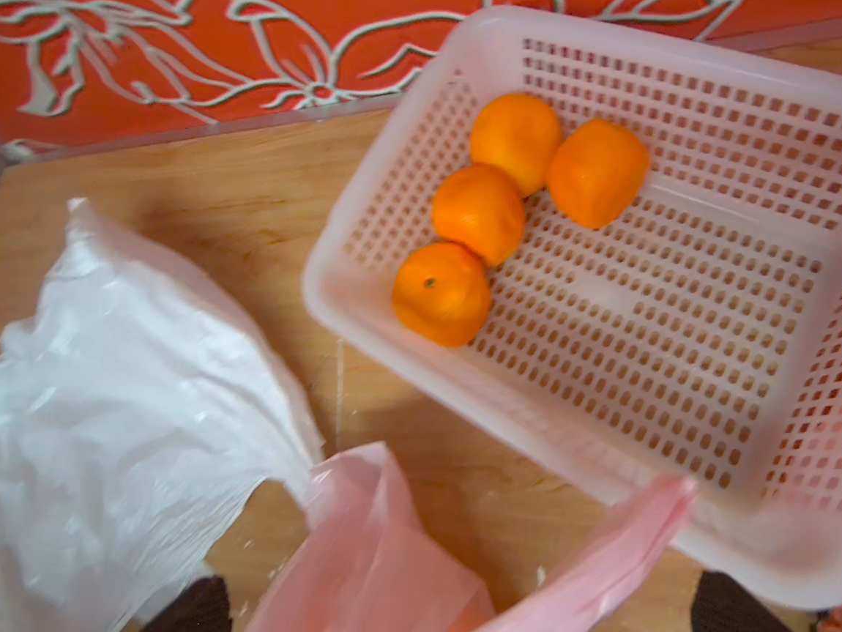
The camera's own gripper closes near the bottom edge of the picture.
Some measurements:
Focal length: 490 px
To reach the orange at <514, 142>, the hand has to go right.
Measured along the approach axis, the fingertips are short of the white perforated basket at <734, 340> by 9.7 in.
In this image, the depth of the orange at <514, 142> is roughly 14.9 in.
Lining my fingers up with the white perforated basket at <734, 340> takes a sideways move of 7.5 in right.
